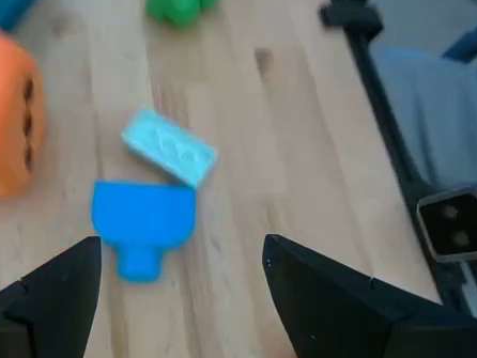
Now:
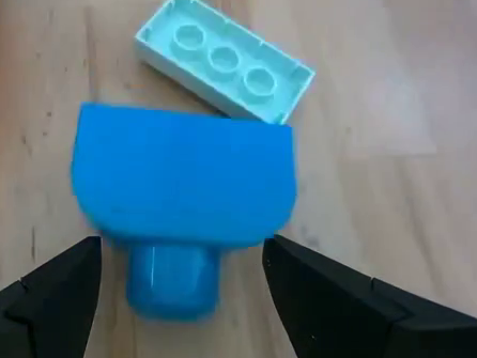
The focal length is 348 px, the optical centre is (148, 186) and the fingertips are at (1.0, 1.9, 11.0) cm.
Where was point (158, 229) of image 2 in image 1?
[132, 241]
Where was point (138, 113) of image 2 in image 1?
[124, 187]
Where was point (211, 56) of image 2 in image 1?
[162, 145]
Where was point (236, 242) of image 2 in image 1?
[166, 245]
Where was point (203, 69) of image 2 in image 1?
[159, 153]
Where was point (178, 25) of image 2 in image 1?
[146, 128]
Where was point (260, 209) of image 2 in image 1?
[177, 231]
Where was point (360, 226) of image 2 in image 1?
[242, 237]
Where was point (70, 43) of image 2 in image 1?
[85, 136]
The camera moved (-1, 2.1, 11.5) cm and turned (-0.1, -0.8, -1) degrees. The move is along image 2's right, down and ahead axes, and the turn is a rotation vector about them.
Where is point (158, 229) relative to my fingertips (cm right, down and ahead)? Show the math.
Same point in image 1: (132, 241)
Lens distortion: small
Without the rotation = (132, 241) rotated by (0.1, 0.8, 1) degrees = (136, 240)
Disparity in x = 136 - 158 = -22 px
Pixels from centre = 136 - 148 = -12 px
Depth = (focal length * move right - pixels from centre * move ahead) / disparity = (348 * (-1) - (-12) * 11.5) / (-22) = (-348 - (-138)) / (-22) = -210 / (-22) = 9.5 cm
Right of the camera = (x - centre x) * depth / focal length = (158 - 148) * 9.5 / 348 = 0.3 cm
Down from the camera = (y - centre y) * depth / focal length = (229 - 186) * 9.5 / 348 = 1.2 cm
Offset = (right, down, depth) - fingertips = (0.3, 1.2, 9.5) - (1.0, 1.9, 11.0) = (-0.7, -0.7, -1.5) cm
Between the fingers? maybe
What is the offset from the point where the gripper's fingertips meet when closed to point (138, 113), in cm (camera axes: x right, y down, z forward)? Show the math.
Same point in image 1: (124, 187)
Lens distortion: small
Without the rotation = (124, 187) rotated by (0.1, 0.8, 1) degrees = (129, 186)
Disparity in y = 186 - 113 = 73 px
Pixels from centre = 186 - 186 = 0 px
Depth = (focal length * move down - pixels from centre * move ahead) / disparity = (348 * 2.1 - 0 * 11.5) / 73 = (730.8 - 0) / 73 = 730.8 / 73 = 10.0 cm
Right of the camera = (x - centre x) * depth / focal length = (138 - 148) * 10.0 / 348 = -0.3 cm
Down from the camera = (y - centre y) * depth / focal length = (113 - 186) * 10.0 / 348 = -2.1 cm
Offset = (right, down, depth) - fingertips = (-0.3, -2.1, 10.0) - (1.0, 1.9, 11.0) = (-1.3, -4.0, -1.0) cm
Between the fingers? no
